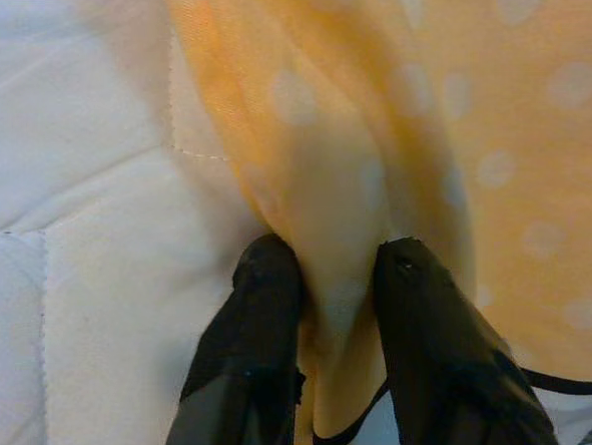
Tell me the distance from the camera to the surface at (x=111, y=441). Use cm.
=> 9cm
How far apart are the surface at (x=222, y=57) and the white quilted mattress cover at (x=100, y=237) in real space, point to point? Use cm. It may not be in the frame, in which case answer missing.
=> 5cm
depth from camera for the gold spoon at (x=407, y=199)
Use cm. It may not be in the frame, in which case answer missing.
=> missing
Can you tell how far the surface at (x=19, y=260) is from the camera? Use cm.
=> 9cm
